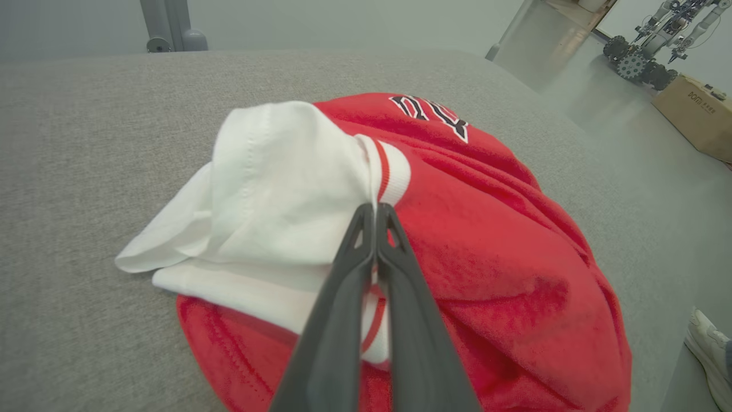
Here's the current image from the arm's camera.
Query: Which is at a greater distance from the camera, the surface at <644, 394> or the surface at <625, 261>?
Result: The surface at <625, 261>
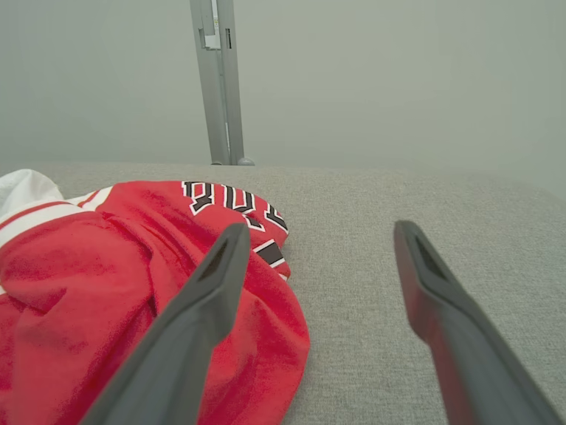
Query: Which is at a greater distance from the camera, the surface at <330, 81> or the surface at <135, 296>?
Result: The surface at <330, 81>
